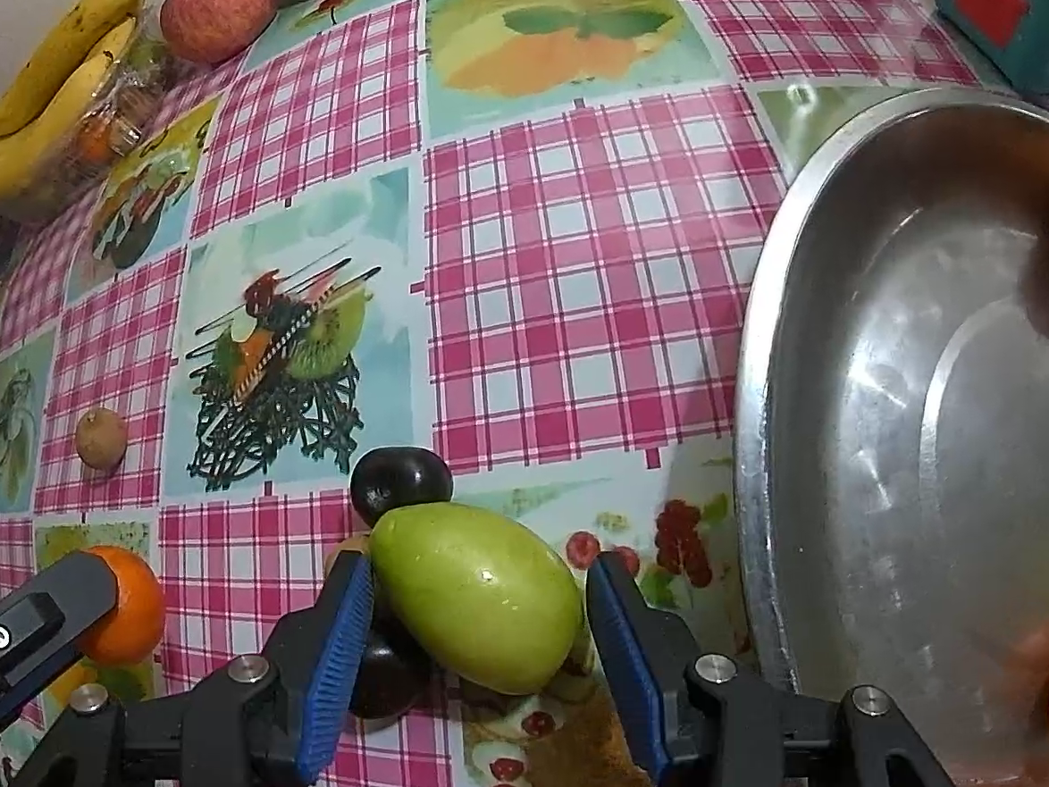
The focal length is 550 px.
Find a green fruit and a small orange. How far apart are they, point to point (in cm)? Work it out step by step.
Green fruit: pixel (474, 582), depth ~ 10.8 cm
Small orange: pixel (127, 635), depth ~ 11.9 cm
Offset in the image plane ~ 9.8 cm
Depth offset = 11.9 - 10.8 = 1.1 cm
Total distance = sqrt(offset in the image plane**2 + depth offset**2) = sqrt(9.8**2 + 1.1**2) = 9.9 cm
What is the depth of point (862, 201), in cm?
11.2
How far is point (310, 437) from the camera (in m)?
0.175
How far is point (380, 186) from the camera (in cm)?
19.2
